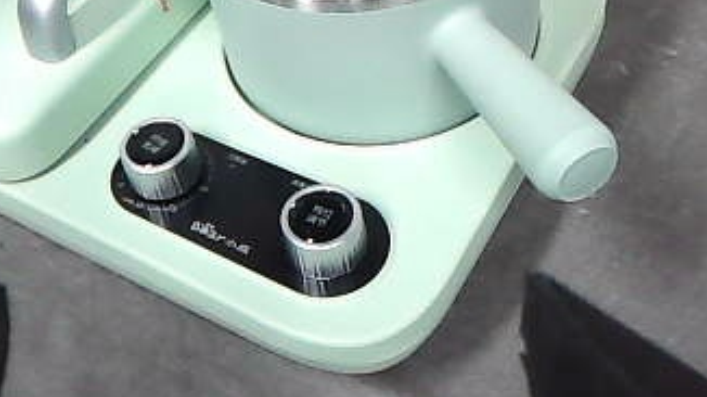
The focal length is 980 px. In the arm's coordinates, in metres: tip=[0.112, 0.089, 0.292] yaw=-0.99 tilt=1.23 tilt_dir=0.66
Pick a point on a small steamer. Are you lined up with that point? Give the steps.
Small steamer: pixel (363, 68)
Going straight down, the gripper lands: below the image
Error right in the image ≈ 0.007 m
Error up in the image ≈ 0.227 m
Image right, in the arm's axes = (cos(yaw), sin(yaw)) = (cos(-0.99), sin(-0.99)) = (0.549, -0.836)
Image up, in the arm's axes = (-sin(yaw), cos(yaw)) = (0.836, 0.549)
Move = error right * image right + error up * image up = 0.007 * (0.549, -0.836) + 0.227 * (0.836, 0.549) = (0.194, 0.119) m
Goal = tip + move = (0.112, 0.089) + (0.194, 0.119) = (0.306, 0.208) m
Length of the move = sqrt(0.194^2 + 0.119^2) = 0.228 m
Lined up (within 0.02 m)? 0.228 >= 0.02, so no
